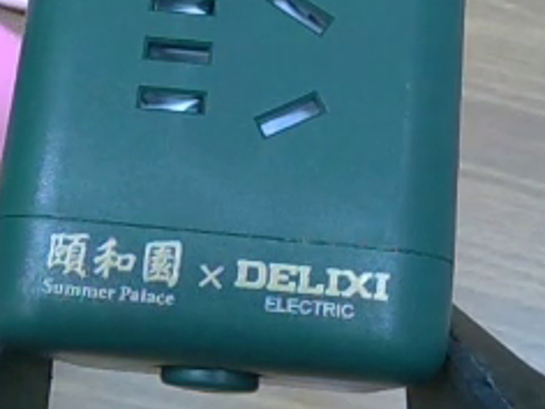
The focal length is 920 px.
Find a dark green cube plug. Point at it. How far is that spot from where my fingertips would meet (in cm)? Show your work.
Where the fingertips would meet: pixel (228, 316), depth ~ 14.9 cm
Dark green cube plug: pixel (227, 209), depth ~ 10.9 cm
Ahead = object depth - fingertip depth = 10.9 - 14.9 = -4.0 cm
Right of the fingertips ~ 0.1 cm
Down from the fingertips ~ -1.8 cm
Total distance = sqrt(ahead**2 + right**2 + down**2) = sqrt((-4.0)**2 + 0.1**2 + (-1.8)**2) = 4.4 cm
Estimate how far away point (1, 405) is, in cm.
12.1
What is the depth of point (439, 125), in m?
0.114
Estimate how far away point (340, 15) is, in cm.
11.5
